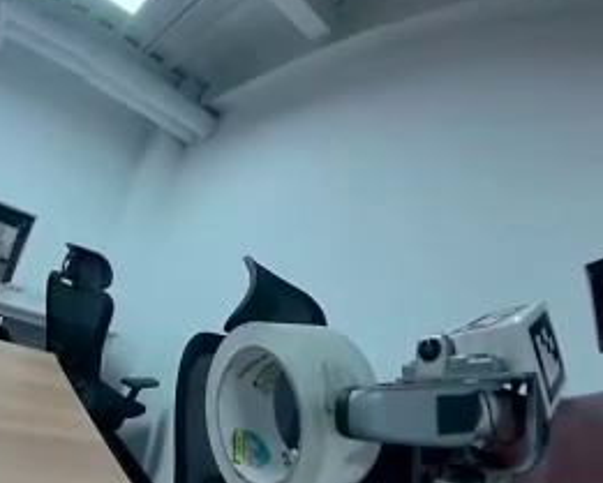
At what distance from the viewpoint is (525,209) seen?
3.353 ft

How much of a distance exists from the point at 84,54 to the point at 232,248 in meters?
1.622

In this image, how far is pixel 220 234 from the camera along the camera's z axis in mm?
1886

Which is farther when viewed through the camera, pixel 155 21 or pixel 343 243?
pixel 155 21

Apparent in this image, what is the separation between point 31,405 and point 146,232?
2083 millimetres

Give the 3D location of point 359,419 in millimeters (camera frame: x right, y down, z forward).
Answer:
(31, 84, 157)

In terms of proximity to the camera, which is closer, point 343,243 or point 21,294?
point 343,243

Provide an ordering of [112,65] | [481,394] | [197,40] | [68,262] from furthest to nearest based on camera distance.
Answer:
[197,40]
[112,65]
[68,262]
[481,394]

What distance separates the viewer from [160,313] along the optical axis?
6.252 feet

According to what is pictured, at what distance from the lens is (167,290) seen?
1983mm

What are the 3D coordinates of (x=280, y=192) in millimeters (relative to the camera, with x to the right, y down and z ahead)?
(-97, -237, 1735)

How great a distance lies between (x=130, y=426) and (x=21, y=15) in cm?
264.7

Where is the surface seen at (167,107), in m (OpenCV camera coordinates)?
(-0.891, -0.978, 2.330)

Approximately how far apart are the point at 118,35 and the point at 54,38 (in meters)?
0.715

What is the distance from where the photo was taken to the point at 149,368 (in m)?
1.741

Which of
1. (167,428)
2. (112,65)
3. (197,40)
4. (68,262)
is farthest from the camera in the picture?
(197,40)

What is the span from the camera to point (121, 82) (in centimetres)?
210.7

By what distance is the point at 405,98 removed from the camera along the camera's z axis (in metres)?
1.502

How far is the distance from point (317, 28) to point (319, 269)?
4.312 ft

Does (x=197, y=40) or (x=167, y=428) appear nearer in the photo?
(x=167, y=428)

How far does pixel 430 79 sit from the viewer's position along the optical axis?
4.785 ft

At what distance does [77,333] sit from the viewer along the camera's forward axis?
124.3cm

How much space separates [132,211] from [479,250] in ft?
7.635
